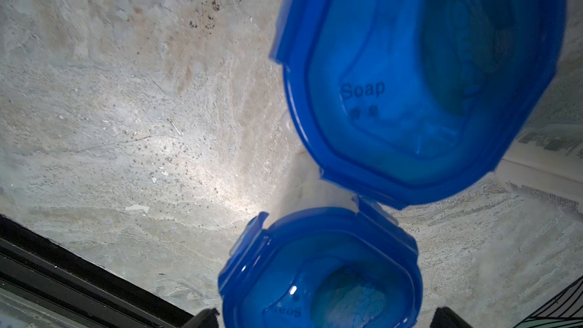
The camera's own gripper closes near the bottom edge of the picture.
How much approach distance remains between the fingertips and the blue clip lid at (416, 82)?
Approx. 0.018 m.
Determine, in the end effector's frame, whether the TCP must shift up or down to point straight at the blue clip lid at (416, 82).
Up.
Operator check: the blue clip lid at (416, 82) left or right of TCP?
Right.
